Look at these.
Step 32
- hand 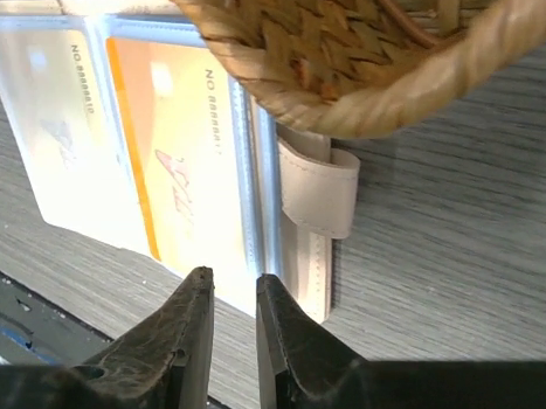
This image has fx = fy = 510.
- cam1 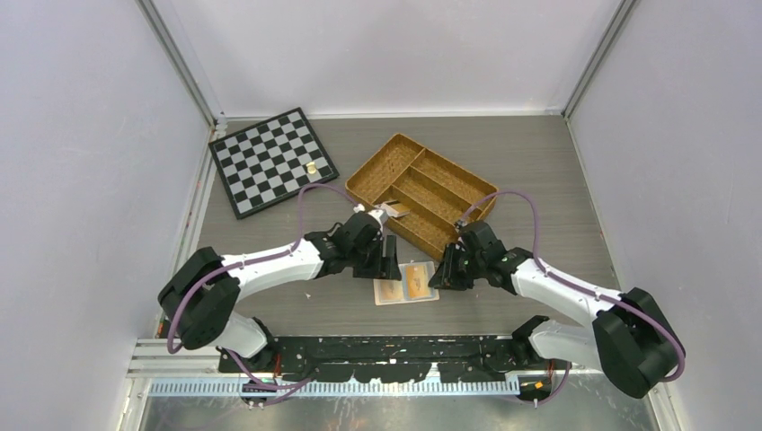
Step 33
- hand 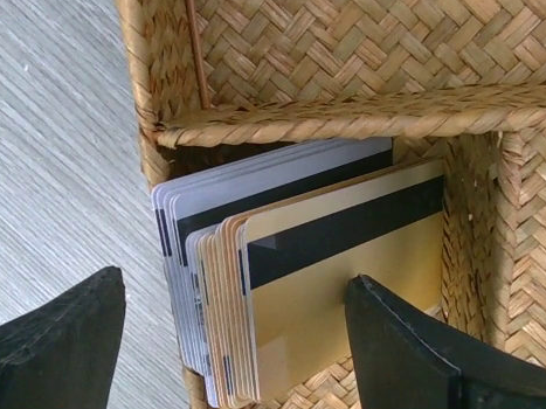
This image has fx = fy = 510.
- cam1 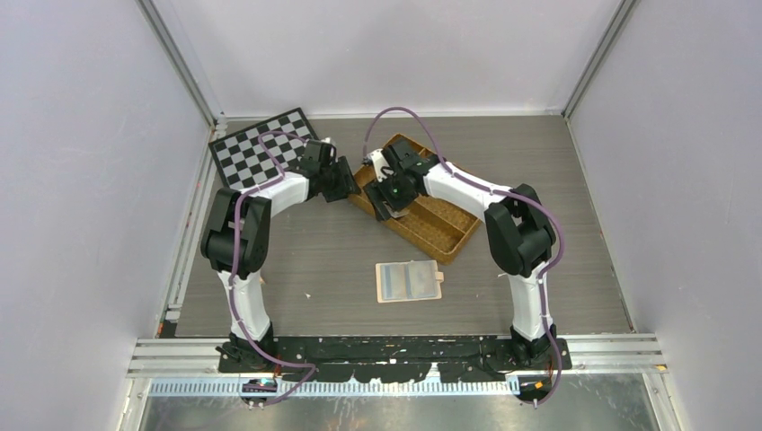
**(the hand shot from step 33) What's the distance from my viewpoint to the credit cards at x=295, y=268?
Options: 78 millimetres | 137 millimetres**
137 millimetres

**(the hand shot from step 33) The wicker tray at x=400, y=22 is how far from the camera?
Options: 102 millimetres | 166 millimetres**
166 millimetres

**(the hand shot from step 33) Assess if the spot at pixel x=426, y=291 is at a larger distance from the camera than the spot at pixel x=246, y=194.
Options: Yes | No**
Yes

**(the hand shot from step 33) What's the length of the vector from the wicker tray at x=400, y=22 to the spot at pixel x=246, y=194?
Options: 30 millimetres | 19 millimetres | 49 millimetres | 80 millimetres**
80 millimetres

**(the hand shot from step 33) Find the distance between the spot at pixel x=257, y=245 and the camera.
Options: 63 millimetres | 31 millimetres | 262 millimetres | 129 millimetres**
129 millimetres

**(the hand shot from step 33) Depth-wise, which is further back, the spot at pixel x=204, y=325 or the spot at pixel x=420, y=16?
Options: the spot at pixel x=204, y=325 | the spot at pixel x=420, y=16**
the spot at pixel x=420, y=16

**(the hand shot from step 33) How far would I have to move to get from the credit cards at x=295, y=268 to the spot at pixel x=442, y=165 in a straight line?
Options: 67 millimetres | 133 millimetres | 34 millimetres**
67 millimetres

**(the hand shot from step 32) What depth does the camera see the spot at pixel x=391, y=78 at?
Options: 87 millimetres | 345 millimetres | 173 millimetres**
87 millimetres

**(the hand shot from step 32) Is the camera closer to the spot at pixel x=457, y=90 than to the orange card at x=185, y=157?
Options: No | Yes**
Yes

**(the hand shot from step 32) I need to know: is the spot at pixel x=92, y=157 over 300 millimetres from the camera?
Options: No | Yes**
No

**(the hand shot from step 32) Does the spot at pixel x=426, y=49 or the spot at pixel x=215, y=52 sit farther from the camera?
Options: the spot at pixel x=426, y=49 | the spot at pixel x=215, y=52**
the spot at pixel x=426, y=49

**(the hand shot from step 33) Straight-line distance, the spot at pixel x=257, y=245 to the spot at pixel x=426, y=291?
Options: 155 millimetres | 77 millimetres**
77 millimetres

